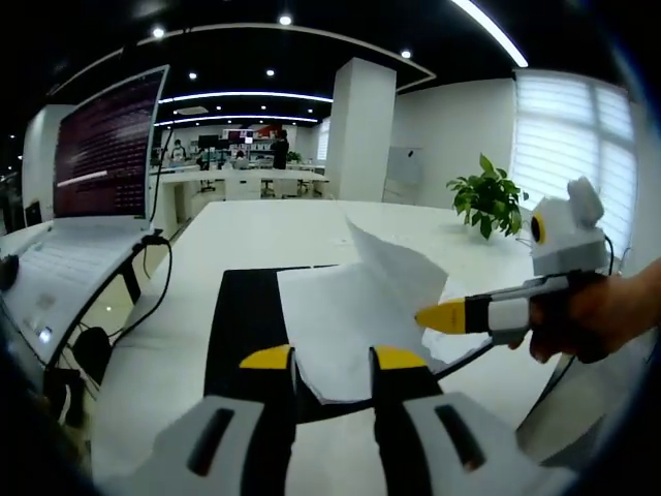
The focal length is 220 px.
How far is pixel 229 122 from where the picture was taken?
5421mm

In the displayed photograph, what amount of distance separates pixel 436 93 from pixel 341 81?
5.112ft

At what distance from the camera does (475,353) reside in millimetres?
250

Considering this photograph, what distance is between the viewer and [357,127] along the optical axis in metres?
2.59

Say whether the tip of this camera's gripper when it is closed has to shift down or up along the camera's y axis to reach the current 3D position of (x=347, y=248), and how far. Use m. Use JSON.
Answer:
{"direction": "up", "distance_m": 0.057}

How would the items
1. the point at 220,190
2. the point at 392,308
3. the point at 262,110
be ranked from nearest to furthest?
the point at 392,308 → the point at 220,190 → the point at 262,110

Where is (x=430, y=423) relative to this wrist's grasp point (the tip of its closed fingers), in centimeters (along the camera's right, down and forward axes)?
(2.4, -0.9, -7.4)

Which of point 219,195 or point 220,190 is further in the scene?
point 220,190

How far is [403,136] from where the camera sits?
3.41 metres

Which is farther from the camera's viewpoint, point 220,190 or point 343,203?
point 220,190

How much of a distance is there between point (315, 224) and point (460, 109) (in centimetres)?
307.8

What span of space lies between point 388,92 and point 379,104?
287 mm

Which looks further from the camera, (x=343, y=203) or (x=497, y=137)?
(x=497, y=137)

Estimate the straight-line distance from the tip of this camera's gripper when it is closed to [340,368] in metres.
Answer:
0.14

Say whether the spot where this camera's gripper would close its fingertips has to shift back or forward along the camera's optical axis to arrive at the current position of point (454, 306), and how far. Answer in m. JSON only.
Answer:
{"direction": "forward", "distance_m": 0.025}

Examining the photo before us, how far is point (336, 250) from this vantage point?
0.56 meters

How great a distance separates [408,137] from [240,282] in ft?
12.57

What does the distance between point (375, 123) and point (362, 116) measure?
22.9cm

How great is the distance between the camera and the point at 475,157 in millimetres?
2191

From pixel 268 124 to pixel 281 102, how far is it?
84.8 cm

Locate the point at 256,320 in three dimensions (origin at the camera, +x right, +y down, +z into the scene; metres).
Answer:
(-0.112, 0.107, 0.292)

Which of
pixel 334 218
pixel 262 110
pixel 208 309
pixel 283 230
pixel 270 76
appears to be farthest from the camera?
pixel 262 110

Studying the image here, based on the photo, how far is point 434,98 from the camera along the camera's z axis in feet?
8.69

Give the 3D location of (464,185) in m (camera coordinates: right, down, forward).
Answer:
(0.619, -0.295, 0.862)

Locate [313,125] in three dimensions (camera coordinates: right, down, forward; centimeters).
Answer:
(-62.0, -388.7, 612.2)

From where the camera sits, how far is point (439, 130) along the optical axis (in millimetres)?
2672

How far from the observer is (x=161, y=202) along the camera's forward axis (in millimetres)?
1772
